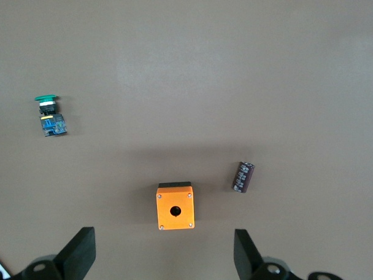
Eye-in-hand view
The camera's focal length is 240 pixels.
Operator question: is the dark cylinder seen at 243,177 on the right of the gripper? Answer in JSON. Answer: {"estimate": true}
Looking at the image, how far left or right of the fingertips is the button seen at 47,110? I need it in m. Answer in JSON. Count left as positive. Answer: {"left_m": 0.249}
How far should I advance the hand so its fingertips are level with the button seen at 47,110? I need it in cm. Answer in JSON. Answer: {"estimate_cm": 30.9}
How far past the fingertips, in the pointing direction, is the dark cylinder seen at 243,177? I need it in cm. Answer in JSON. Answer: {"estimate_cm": 32.9}
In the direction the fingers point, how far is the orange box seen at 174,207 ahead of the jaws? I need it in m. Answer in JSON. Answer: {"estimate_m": 0.310}
